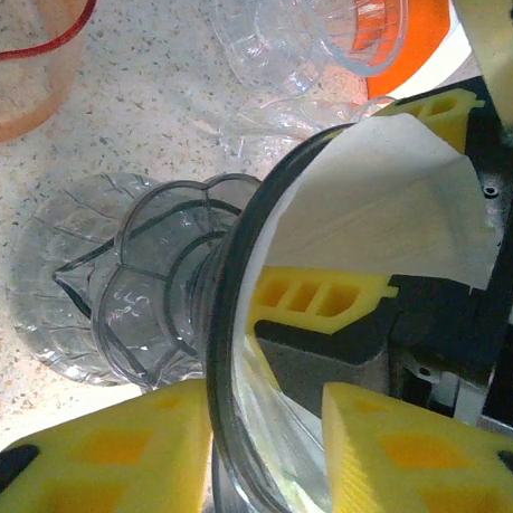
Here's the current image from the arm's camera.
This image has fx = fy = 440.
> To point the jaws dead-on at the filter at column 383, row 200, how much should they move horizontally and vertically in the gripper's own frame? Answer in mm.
To center the filter at column 383, row 200 on the tool axis, the gripper moves 35mm right and 25mm up.
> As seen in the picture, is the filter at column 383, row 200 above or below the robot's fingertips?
In the picture, the filter at column 383, row 200 is above the robot's fingertips.
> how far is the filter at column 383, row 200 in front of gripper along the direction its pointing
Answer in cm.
Along the gripper's pointing direction, the filter at column 383, row 200 lies ahead of the fingertips by 5.5cm.
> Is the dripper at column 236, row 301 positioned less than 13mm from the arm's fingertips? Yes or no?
No.
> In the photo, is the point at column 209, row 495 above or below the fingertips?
In the photo, the point at column 209, row 495 is below the fingertips.
